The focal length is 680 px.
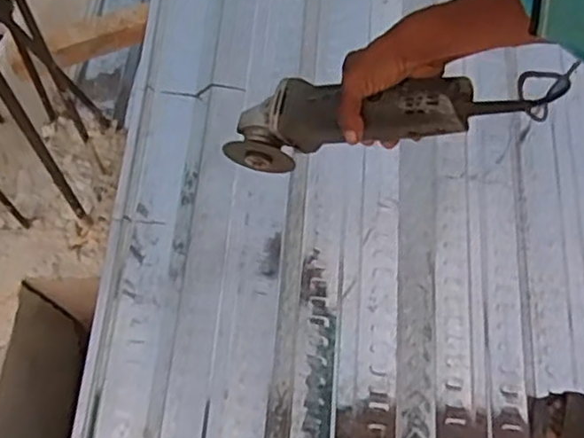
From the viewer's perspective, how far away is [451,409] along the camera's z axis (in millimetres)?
893

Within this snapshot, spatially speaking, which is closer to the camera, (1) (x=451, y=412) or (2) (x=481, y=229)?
(1) (x=451, y=412)

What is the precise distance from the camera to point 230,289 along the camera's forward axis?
89.6 cm

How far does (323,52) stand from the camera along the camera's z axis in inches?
42.55

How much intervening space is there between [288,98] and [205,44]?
0.411 metres

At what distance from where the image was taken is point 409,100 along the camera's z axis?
0.615 meters

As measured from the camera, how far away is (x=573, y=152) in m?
1.070

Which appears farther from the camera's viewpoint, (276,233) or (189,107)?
(189,107)

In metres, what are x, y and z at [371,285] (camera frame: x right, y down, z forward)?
(0.113, 0.093, 0.976)

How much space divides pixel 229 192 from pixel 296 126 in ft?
0.924

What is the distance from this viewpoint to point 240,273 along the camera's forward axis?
91.0 centimetres

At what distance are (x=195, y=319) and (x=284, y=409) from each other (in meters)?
0.161

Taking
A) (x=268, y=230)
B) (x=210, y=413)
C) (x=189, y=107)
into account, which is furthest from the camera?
(x=189, y=107)

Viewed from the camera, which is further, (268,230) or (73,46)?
(73,46)

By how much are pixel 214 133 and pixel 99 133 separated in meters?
0.251

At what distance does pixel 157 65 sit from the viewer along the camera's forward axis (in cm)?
104.2

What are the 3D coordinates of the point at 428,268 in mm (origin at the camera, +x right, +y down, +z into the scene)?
(191, 68, 964)

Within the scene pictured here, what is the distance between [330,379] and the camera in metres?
0.918

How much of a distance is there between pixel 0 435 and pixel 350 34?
82.6 cm

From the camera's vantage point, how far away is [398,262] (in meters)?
0.992

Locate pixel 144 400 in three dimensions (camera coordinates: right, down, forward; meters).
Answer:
(-0.193, 0.235, 0.907)

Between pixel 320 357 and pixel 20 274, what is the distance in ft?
1.571

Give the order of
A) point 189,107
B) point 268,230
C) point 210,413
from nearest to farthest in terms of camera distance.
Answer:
point 210,413 → point 268,230 → point 189,107
